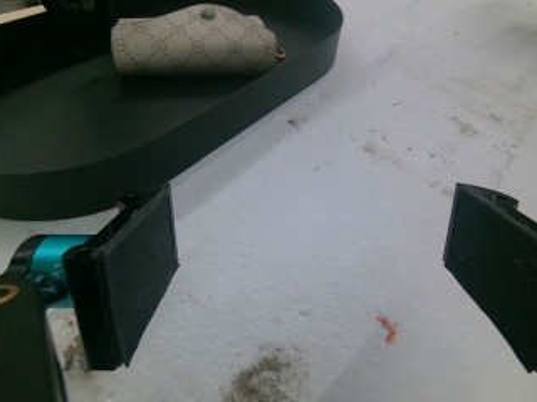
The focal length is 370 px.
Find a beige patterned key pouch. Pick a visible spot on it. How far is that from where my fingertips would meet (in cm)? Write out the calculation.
Where the fingertips would meet: pixel (309, 225), depth ≈ 11.4 cm
Beige patterned key pouch: pixel (203, 39), depth ≈ 24.0 cm
Ahead = object depth - fingertip depth = 24.0 - 11.4 = 12.6 cm
Right of the fingertips ≈ -5.9 cm
Down from the fingertips ≈ -11.5 cm
Straight-line distance = √(ahead² + right² + down²) = √(12.6² + (-5.9)² + (-11.5)²) = 18.1 cm
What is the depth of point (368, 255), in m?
0.170
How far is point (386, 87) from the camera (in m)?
0.272
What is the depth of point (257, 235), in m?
0.173
